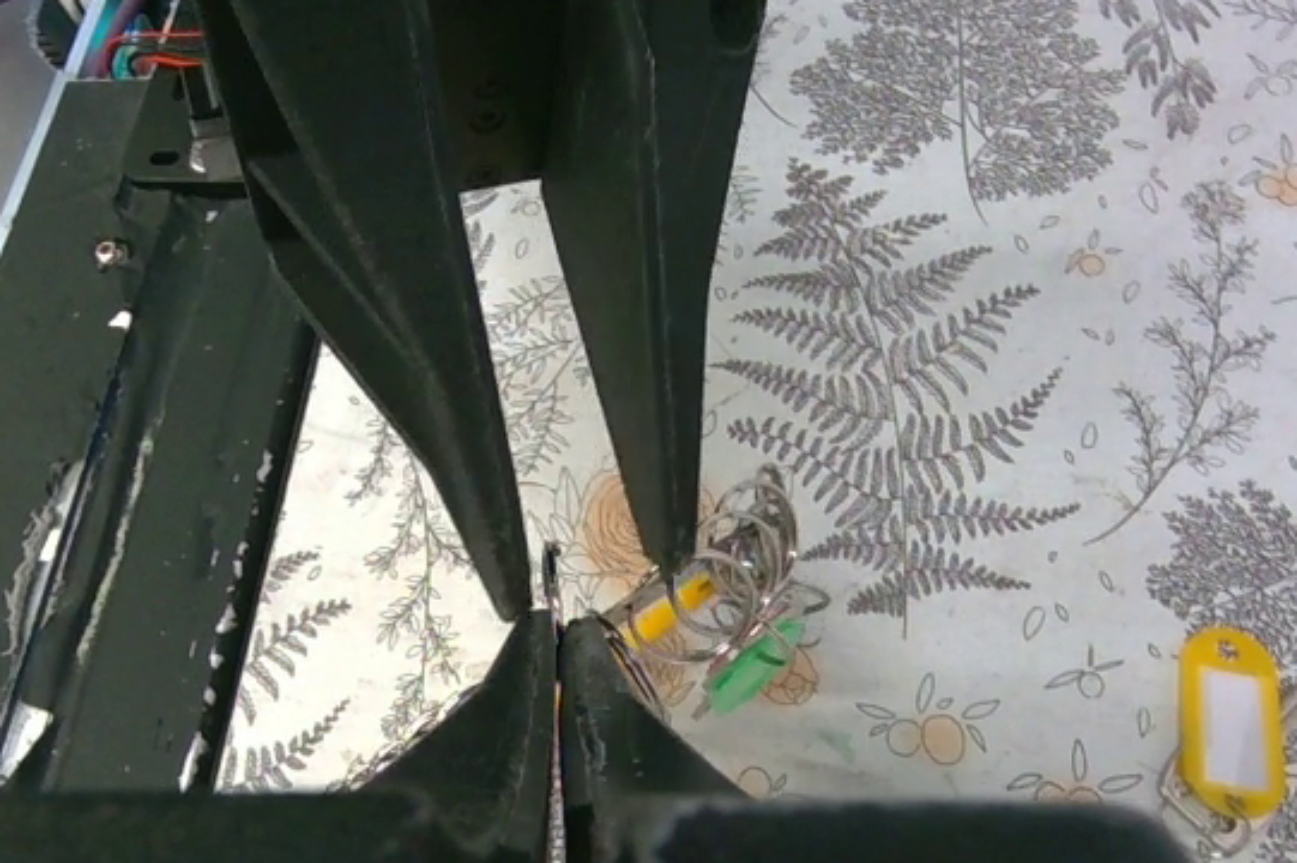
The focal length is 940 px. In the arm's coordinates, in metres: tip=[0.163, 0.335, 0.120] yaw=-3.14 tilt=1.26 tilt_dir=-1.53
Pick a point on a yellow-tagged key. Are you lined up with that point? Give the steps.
Yellow-tagged key: at (1231, 693)
Going straight down, the gripper lands at: (613, 747)
Offset right in the picture ≈ 0.157 m
Offset up in the picture ≈ 0.010 m
Picture right, in the arm's axes = (cos(yaw), sin(yaw)) = (cos(-3.14), sin(-3.14)) = (-1.000, -0.002)
Picture up, in the arm's axes = (-sin(yaw), cos(yaw)) = (0.002, -1.000)
Move = offset right · picture right + offset up · picture up = 0.157 · (-1.000, -0.002) + 0.010 · (0.002, -1.000) = (-0.157, -0.010) m
Goal = tip + move = (0.163, 0.335) + (-0.157, -0.010) = (0.006, 0.325) m
Distance to move = √((-0.157)² + (-0.010)²) = 0.157 m
Lined up (within 0.02 m)? 0.157 ≥ 0.02, so no
